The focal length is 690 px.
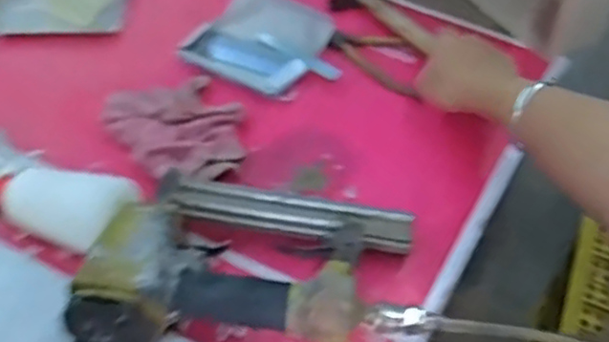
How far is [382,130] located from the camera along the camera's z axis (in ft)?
2.207

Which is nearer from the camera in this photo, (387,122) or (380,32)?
(387,122)

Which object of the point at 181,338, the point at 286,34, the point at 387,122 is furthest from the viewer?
the point at 286,34

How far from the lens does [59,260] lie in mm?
558

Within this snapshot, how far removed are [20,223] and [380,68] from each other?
380 millimetres

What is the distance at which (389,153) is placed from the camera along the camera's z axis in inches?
25.90

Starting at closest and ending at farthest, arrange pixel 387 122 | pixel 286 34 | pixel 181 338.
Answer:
pixel 181 338, pixel 387 122, pixel 286 34

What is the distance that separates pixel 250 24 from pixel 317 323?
15.77 inches

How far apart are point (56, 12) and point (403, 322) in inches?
21.25

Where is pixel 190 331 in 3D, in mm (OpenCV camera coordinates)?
(-83, 120, 527)

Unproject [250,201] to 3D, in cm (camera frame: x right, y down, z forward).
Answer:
(-4.2, 2.4, 56.6)

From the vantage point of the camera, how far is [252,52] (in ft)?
2.420

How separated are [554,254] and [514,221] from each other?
9.4 cm

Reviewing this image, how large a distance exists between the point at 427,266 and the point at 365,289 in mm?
57

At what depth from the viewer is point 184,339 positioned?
511mm

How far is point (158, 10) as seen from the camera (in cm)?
80.7

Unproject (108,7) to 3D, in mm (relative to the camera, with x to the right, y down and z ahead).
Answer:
(-215, -183, 795)

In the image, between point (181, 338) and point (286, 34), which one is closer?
point (181, 338)

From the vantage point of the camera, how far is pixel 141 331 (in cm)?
47.8

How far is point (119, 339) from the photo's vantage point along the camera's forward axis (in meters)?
0.473

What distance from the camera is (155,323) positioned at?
0.481 meters

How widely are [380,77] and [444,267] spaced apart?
9.55 inches

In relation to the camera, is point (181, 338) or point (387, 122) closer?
point (181, 338)
